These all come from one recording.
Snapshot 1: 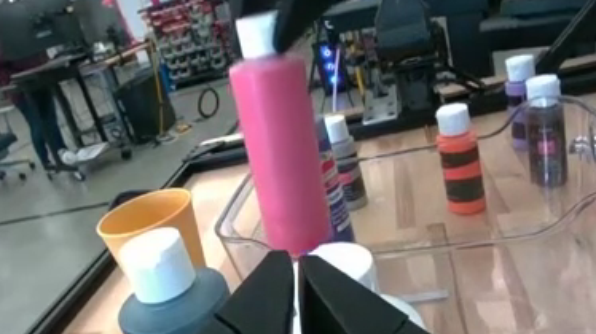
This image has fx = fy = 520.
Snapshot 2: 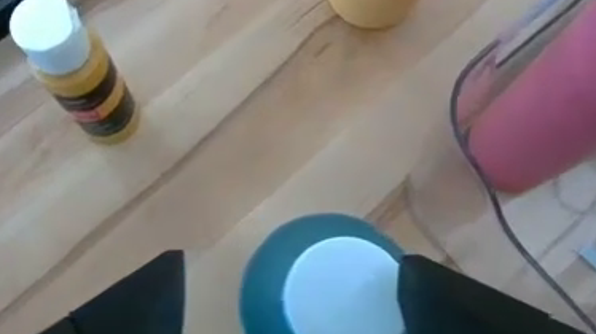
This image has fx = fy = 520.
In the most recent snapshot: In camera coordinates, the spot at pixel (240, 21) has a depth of 32 cm.
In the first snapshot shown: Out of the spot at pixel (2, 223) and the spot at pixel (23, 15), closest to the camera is the spot at pixel (2, 223).
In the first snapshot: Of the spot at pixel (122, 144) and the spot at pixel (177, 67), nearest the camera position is the spot at pixel (122, 144).
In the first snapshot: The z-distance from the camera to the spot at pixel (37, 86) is 322 cm.
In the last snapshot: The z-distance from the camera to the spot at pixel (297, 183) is 29 cm.
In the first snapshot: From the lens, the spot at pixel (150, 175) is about 275 cm away.
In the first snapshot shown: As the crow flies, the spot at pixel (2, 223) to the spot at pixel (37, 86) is 95 cm.
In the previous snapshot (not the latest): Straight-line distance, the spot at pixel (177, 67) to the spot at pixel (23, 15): 131 cm.
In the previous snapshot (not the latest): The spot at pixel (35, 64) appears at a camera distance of 328 cm.
